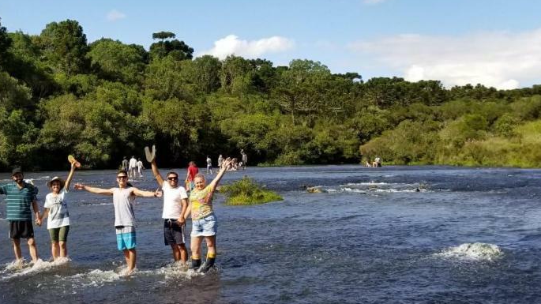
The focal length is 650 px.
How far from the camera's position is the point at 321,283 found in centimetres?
1428

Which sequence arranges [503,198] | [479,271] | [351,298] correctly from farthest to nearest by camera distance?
[503,198], [479,271], [351,298]

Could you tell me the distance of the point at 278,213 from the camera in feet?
91.8

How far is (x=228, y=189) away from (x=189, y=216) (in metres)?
18.1

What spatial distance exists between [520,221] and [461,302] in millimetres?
13432

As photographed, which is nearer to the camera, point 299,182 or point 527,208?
point 527,208

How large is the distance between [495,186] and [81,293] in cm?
3397

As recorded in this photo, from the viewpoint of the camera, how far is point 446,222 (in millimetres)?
25013

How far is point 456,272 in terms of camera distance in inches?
609

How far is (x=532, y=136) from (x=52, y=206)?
66.0m

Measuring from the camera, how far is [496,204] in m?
31.5

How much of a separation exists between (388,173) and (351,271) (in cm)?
4743

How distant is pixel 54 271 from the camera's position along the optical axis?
590 inches

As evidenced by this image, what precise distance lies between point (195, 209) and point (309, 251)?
465 centimetres

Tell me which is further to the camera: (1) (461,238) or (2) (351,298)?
(1) (461,238)

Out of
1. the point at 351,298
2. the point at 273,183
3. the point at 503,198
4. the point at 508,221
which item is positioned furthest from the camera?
the point at 273,183

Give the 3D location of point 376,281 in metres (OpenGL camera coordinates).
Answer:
(2.24, -2.79, -14.50)

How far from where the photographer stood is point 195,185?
49.1 feet

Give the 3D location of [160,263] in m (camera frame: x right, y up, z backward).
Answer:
(-2.76, -2.80, -16.13)

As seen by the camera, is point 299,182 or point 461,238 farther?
point 299,182

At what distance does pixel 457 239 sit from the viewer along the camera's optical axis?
20.7 meters

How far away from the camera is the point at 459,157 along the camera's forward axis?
7886 cm

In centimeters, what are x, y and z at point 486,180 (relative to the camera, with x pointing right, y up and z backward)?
(1483, -198, -4797)
